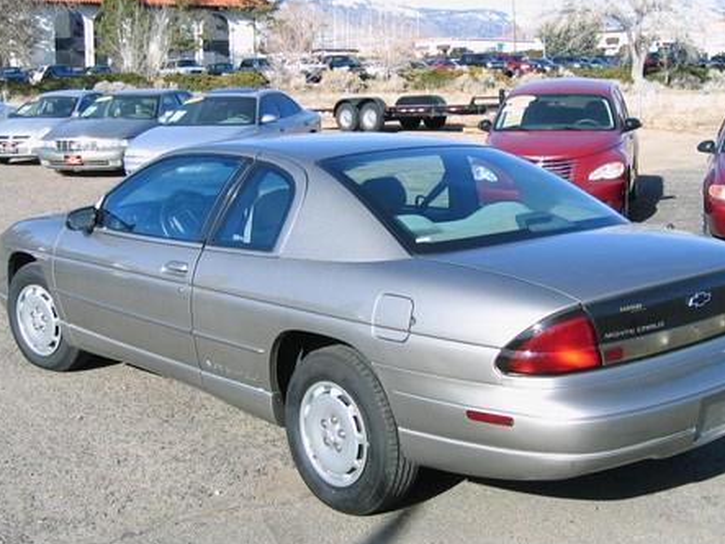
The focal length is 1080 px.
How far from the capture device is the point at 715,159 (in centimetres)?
1112

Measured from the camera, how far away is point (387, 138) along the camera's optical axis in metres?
5.54

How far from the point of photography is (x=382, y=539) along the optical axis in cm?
429

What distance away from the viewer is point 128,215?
19.4 ft

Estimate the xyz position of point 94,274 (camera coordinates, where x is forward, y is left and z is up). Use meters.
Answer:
(5.87, 1.45, -0.01)

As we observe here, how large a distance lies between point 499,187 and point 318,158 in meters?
0.90

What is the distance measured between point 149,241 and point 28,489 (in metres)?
1.39

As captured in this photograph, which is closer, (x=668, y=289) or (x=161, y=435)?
(x=668, y=289)

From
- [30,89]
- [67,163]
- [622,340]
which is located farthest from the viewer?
[30,89]

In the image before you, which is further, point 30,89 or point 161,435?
point 30,89

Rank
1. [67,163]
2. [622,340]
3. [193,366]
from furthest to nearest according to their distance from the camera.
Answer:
[67,163]
[193,366]
[622,340]

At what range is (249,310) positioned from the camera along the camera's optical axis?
484cm

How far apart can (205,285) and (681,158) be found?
17719 millimetres

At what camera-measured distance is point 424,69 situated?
203 feet

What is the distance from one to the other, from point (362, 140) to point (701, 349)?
2.06 metres

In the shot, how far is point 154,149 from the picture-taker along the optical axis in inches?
665

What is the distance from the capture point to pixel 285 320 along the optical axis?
15.3 feet

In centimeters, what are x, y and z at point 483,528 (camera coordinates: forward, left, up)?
(436, -49, -103)

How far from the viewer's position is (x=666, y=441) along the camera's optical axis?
4124mm

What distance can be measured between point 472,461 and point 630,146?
9894mm

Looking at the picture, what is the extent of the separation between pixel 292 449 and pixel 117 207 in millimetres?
2011

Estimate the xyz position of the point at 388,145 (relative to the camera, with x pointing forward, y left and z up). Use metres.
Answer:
(5.34, -0.13, 0.63)
